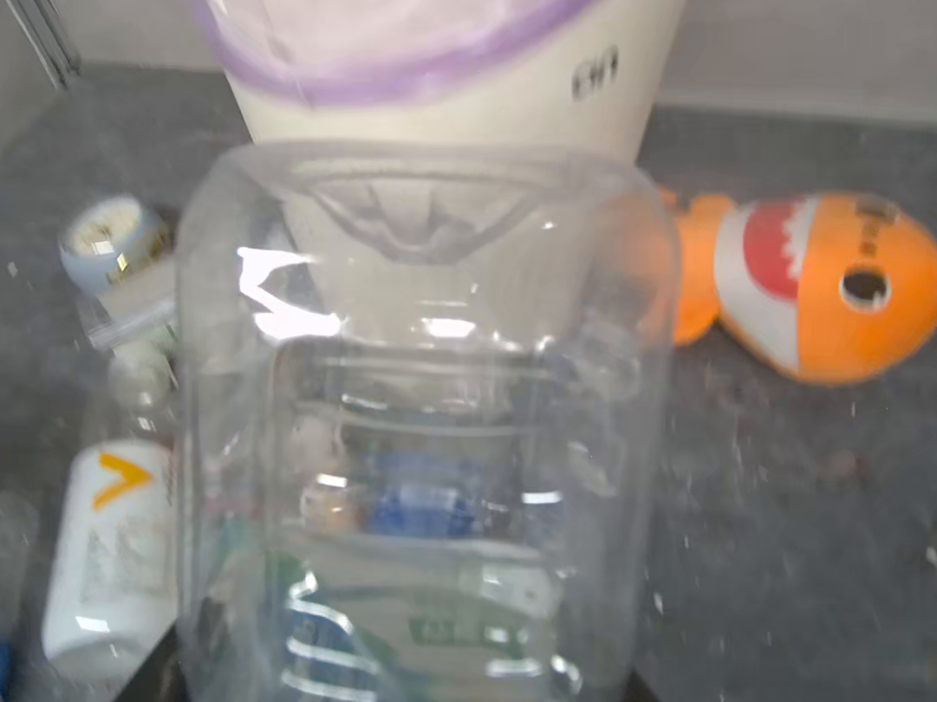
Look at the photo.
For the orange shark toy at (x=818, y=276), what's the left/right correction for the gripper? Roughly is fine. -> My estimate is 249 millimetres to the right.
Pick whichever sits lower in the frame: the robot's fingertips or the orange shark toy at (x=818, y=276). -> In the frame, the robot's fingertips appear lower than the orange shark toy at (x=818, y=276).
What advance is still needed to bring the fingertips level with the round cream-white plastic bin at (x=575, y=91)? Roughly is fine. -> Approximately 182 millimetres.
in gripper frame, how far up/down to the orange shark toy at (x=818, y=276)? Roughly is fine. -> Move 55 millimetres down.
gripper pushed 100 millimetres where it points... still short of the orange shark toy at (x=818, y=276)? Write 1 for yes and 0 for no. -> 1
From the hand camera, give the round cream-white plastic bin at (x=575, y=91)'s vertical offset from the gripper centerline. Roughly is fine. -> Estimate: 50 millimetres up.
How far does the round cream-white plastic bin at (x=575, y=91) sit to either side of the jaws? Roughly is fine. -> Looks like 78 millimetres to the right.
